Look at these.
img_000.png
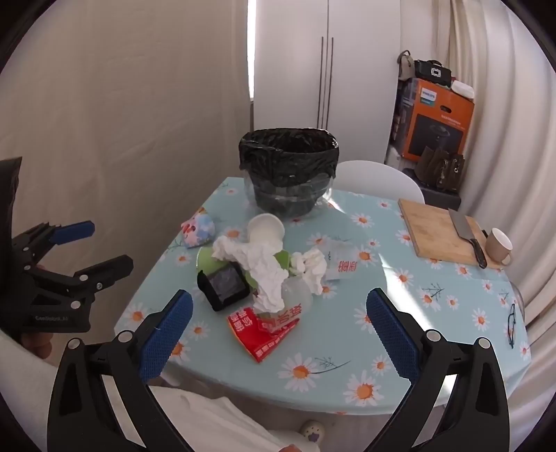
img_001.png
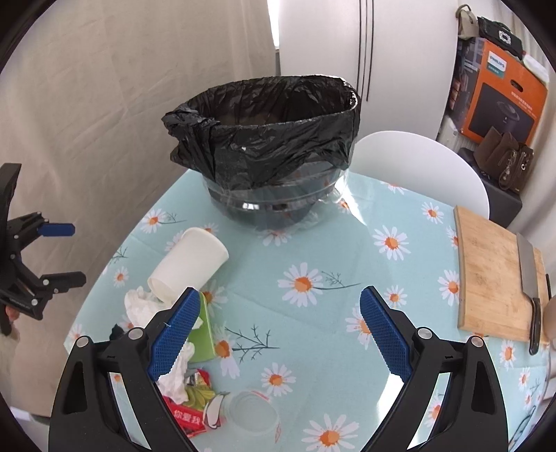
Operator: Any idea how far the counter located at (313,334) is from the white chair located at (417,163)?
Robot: 43.1 cm
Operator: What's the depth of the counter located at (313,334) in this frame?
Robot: 23.6 cm
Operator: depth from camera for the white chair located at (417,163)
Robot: 40.2 cm
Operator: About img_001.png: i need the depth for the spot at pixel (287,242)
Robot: 32.0 cm
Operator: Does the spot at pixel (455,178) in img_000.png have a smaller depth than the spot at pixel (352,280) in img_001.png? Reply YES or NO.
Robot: NO
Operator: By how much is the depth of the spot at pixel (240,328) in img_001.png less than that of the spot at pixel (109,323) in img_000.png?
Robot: 20.7 cm
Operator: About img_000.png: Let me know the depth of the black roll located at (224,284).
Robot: 33.4 cm
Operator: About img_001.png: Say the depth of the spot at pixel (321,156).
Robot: 19.7 cm
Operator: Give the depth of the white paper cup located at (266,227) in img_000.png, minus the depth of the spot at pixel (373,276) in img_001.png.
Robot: 11.9 cm
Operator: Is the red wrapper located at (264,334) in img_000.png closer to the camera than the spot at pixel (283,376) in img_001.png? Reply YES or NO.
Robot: NO
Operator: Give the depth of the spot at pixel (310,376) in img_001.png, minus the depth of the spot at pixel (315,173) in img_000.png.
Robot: -22.4 cm
